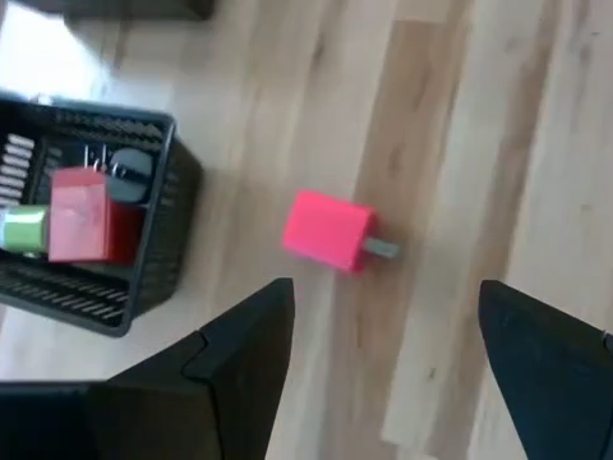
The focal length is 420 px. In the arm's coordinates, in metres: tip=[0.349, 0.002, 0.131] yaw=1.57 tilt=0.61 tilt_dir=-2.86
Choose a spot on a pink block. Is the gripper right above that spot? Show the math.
Pink block: at (328, 225)
Going straight down, the gripper lands at: (409, 318)
Gap right in the image ≈ -0.035 m
Gap up in the image ≈ 0.044 m
Image right, in the arm's axes = (cos(yaw), sin(yaw)) = (cos(1.57), sin(1.57)) = (0.001, 1.000)
Image up, in the arm's axes = (-sin(yaw), cos(yaw)) = (-1.000, 0.001)
Move = gap right * image right + gap up * image up = -0.035 * (0.001, 1.000) + 0.044 * (-1.000, 0.001) = (-0.044, -0.035) m
Goal = tip + move = (0.349, 0.002) + (-0.044, -0.035) = (0.305, -0.033) m
Distance to move = sqrt((-0.044)^2 + (-0.035)^2) = 0.056 m
Lined up (within 0.02 m)? 0.056 >= 0.02, so no
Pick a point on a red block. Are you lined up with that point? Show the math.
Red block: at (96, 225)
Going straight down, the gripper lands at: (409, 318)
Gap right in the image ≈ -0.174 m
Gap up in the image ≈ 0.053 m
Image right, in the arm's axes = (cos(yaw), sin(yaw)) = (cos(1.57), sin(1.57)) = (0.001, 1.000)
Image up, in the arm's axes = (-sin(yaw), cos(yaw)) = (-1.000, 0.001)
Move = gap right * image right + gap up * image up = -0.174 * (0.001, 1.000) + 0.053 * (-1.000, 0.001) = (-0.053, -0.174) m
Goal = tip + move = (0.349, 0.002) + (-0.053, -0.174) = (0.296, -0.172) m
Distance to move = sqrt((-0.053)^2 + (-0.174)^2) = 0.182 m
Lined up (within 0.02 m)? 0.182 >= 0.02, so no
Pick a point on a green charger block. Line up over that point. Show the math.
Green charger block: at (22, 219)
Going straight down, the gripper lands at: (409, 318)
Gap right in the image ≈ -0.229 m
Gap up in the image ≈ 0.061 m
Image right, in the arm's axes = (cos(yaw), sin(yaw)) = (cos(1.57), sin(1.57)) = (0.001, 1.000)
Image up, in the arm's axes = (-sin(yaw), cos(yaw)) = (-1.000, 0.001)
Move = gap right * image right + gap up * image up = -0.229 * (0.001, 1.000) + 0.061 * (-1.000, 0.001) = (-0.061, -0.229) m
Goal = tip + move = (0.349, 0.002) + (-0.061, -0.229) = (0.288, -0.227) m
Distance to move = sqrt((-0.061)^2 + (-0.229)^2) = 0.237 m
Lined up to begin with (within 0.02 m)? 0.237 >= 0.02, so no
